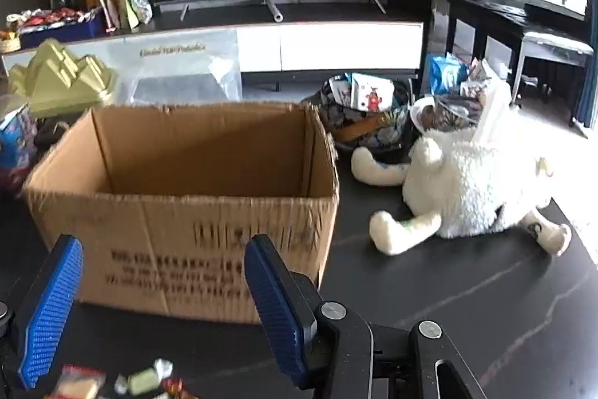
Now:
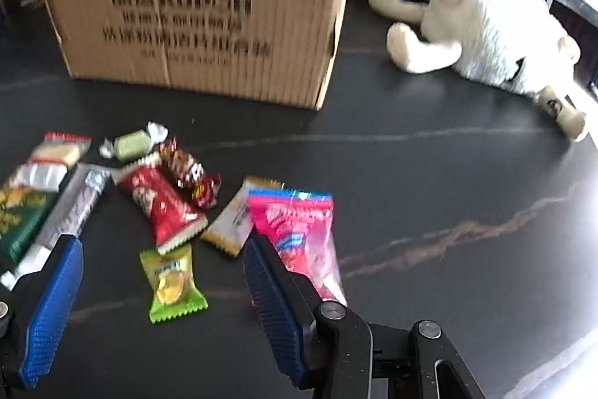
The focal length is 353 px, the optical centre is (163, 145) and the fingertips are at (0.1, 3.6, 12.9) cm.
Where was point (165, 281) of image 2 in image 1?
out of view
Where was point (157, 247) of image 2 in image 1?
out of view
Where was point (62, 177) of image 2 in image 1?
out of view
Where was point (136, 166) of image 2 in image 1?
out of view
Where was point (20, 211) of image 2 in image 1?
out of view
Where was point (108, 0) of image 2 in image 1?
[108, 256]
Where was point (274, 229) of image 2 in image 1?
out of view
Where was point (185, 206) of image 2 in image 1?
out of view
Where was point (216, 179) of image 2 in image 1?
out of view
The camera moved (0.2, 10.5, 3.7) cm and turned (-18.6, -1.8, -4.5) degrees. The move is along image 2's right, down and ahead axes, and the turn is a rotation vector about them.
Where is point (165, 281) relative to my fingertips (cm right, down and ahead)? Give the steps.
Match in image 1: out of view, so can't triangulate
Estimated depth ≈ 18.5 cm
Right of the camera ≈ 0.1 cm
Down from the camera ≈ 7.5 cm
Offset = (right, down, depth) - fingertips = (0.1, 7.5, 18.5) - (0.1, 3.6, 12.9) = (0.0, 3.9, 5.6) cm
Between the fingers? no
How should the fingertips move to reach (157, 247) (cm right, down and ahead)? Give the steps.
Match in image 1: out of view, so can't triangulate
Estimated depth ≈ 20.5 cm
Right of the camera ≈ -0.4 cm
Down from the camera ≈ 6.1 cm
Offset = (right, down, depth) - fingertips = (-0.4, 6.1, 20.5) - (0.1, 3.6, 12.9) = (-0.5, 2.5, 7.6) cm
Between the fingers? no
